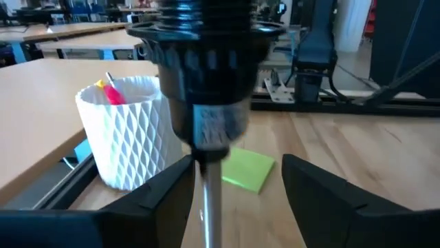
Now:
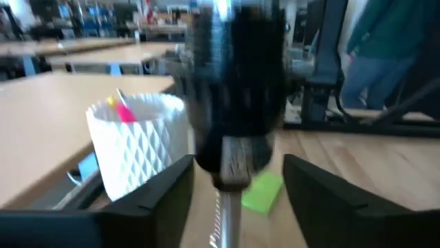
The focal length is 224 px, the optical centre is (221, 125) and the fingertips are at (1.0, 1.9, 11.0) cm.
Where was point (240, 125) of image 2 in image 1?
[211, 92]
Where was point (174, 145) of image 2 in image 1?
[163, 124]
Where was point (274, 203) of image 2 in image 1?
[265, 181]
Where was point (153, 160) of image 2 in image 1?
[143, 140]
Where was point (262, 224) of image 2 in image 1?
[253, 201]
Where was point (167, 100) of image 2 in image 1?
[157, 82]
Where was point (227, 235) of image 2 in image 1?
[209, 211]
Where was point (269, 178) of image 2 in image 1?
[261, 159]
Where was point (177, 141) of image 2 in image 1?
[165, 120]
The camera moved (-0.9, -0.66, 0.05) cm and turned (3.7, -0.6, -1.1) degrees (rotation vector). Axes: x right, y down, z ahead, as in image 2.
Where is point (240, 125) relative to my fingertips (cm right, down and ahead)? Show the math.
Match in image 1: (211, 92)
Lens distortion: small
Without the rotation = (211, 92) rotated by (-3.7, 0.6, 1.1) degrees = (214, 107)
Shift in x = 214 - 240 = -26 px
Pixels from centre = 214 - 221 = -7 px
Depth = (focal length × move right - pixels from centre × move ahead) / shift = (224 × (-0.9) - (-7) × 0.05) / (-26) = (-201.6 - (-0.35)) / (-26) = -201.25 / (-26) = 7.7 cm
Right of the camera = (x - centre x) × depth / focal length = (240 - 221) × 7.7 / 224 = 0.7 cm
Down from the camera = (y - centre y) × depth / focal length = (125 - 125) × 7.7 / 224 = 0.0 cm
From the fingertips = (right, down, depth) - fingertips = (0.7, 0.0, 7.7) - (1.0, 1.9, 11.0) = (-0.3, -1.9, -3.3) cm
Would the fingertips close on that exact spot? no
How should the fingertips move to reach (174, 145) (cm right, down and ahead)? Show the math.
Match in image 1: (163, 124)
Lens distortion: small
Without the rotation = (163, 124) rotated by (-3.7, 0.6, 1.1) degrees = (165, 137)
Shift in x = 165 - 174 = -9 px, too small to triangulate
Estimated depth ≈ 26.3 cm
Right of the camera ≈ -5.6 cm
Down from the camera ≈ 2.2 cm
From the fingertips = (right, down, depth) - fingertips = (-5.6, 2.2, 26.3) - (1.0, 1.9, 11.0) = (-6.6, 0.3, 15.3) cm
Would the fingertips close on that exact spot? no
